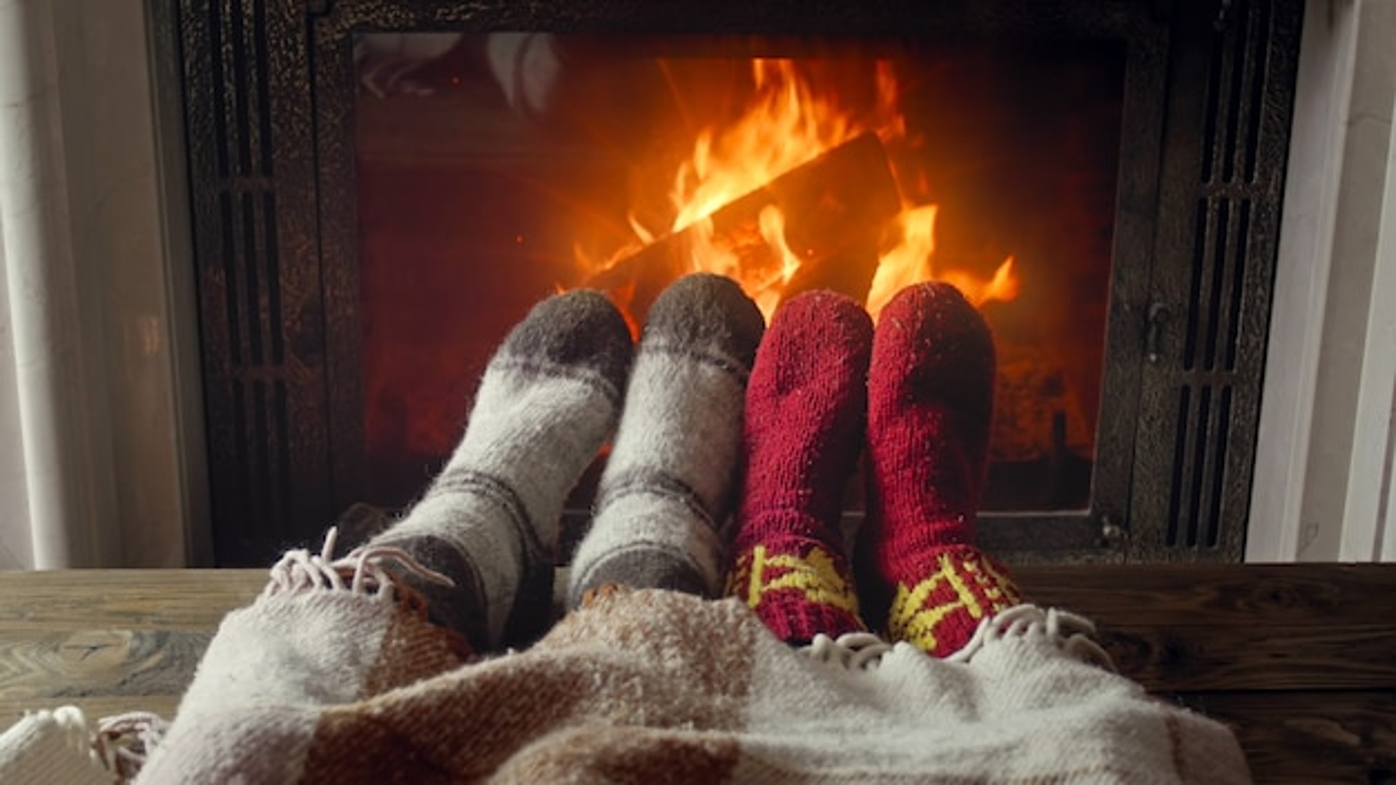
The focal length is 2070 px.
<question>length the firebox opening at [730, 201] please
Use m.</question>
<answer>Approximately 0.630 m.</answer>
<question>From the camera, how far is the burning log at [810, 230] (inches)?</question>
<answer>About 69.0 in.</answer>
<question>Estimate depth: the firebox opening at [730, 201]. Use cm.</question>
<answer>Roughly 174.5 cm.</answer>
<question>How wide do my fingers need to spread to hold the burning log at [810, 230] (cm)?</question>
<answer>Roughly 9.4 cm.</answer>
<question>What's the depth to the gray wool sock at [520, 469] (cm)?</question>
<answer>The camera is 129.1 cm from the gray wool sock at [520, 469].</answer>
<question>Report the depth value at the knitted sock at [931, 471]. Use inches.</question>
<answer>50.4 in from the camera.</answer>
